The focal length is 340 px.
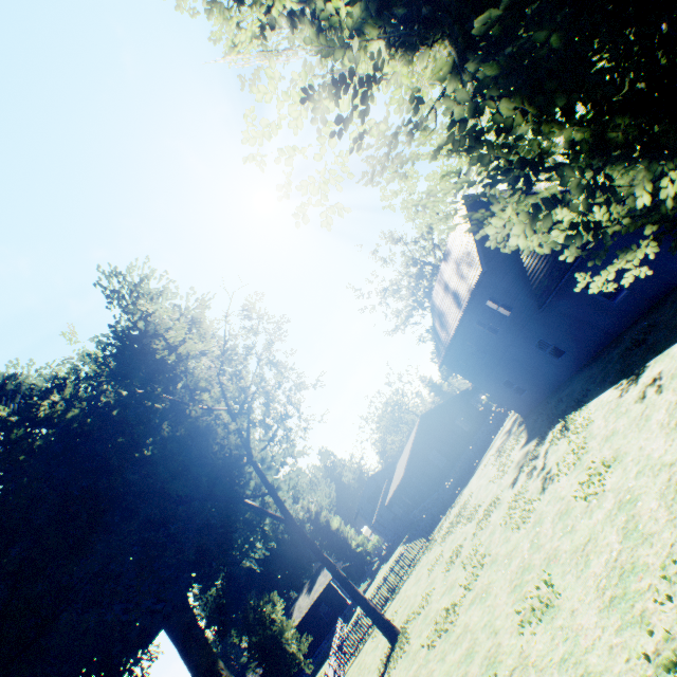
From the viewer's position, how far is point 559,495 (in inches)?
399

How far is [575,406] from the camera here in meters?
14.6

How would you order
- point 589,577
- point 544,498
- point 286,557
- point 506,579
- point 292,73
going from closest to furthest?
point 292,73, point 589,577, point 506,579, point 544,498, point 286,557

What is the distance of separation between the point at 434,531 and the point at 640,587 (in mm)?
24478

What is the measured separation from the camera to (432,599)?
1505cm

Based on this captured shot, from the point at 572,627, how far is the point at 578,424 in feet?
28.2

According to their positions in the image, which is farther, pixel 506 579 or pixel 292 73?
pixel 506 579

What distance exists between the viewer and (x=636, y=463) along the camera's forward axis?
755 cm

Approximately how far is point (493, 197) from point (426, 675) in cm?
1400

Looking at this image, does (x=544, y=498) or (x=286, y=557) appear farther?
(x=286, y=557)

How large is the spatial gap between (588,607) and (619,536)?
144 centimetres

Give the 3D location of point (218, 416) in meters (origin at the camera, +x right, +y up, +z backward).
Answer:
(-6.48, -4.20, -18.28)

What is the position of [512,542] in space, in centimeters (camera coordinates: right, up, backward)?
(567, -663, -1102)

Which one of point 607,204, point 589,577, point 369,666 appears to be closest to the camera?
point 607,204

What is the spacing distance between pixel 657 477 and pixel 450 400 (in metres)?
32.7

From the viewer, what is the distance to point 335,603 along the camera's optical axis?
4162 cm

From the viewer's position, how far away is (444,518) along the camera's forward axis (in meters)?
26.5

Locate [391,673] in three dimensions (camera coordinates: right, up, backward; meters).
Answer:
(2.10, -13.17, -13.32)

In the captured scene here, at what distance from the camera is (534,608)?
7.39 metres

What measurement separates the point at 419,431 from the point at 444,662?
2739cm

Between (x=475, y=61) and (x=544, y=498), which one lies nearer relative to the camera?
(x=475, y=61)

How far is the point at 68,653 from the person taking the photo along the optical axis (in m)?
20.0

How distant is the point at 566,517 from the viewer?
28.9 ft
